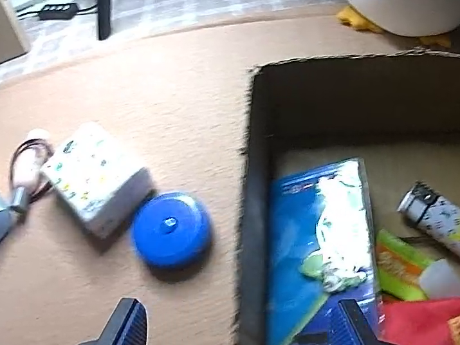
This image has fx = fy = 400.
Q: I'm about to grab the blue cap at (171, 230). How wide is it?
A: It's about 2.0 in across.
Q: how far apart the box at (322, 233) and the green packet at (400, 262)
A: My estimate is 1.9 in.
